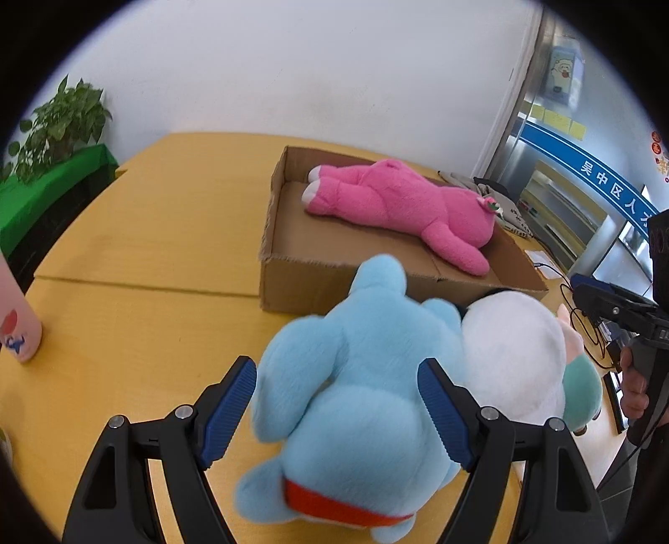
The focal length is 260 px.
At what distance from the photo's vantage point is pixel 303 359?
12.5 cm

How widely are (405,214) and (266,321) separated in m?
0.260

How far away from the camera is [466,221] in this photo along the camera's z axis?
15.12 inches

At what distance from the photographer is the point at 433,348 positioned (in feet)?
0.474

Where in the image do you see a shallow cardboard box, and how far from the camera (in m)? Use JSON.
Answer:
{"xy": [293, 289], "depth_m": 0.235}

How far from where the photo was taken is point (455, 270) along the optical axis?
15.40 inches

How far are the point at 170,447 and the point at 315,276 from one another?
0.180 meters

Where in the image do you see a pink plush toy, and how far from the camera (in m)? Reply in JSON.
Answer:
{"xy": [397, 205], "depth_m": 0.371}

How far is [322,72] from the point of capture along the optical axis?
591 mm

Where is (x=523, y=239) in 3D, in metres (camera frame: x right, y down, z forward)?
(0.635, -0.152, 0.682)

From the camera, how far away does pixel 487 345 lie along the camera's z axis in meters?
0.182

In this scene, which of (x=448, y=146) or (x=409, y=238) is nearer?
(x=409, y=238)

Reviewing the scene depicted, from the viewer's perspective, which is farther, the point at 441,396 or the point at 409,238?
the point at 409,238

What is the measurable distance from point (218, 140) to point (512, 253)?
808 mm

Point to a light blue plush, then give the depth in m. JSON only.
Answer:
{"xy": [356, 389], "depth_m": 0.124}

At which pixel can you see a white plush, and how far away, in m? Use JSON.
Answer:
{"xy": [514, 352], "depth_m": 0.168}

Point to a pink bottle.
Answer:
(17, 327)

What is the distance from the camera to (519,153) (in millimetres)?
775

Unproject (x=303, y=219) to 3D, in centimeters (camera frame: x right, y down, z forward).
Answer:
(-4.4, -10.2, 39.3)

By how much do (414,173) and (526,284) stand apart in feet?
0.898

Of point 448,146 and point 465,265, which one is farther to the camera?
point 448,146

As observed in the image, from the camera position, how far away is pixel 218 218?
0.369 meters
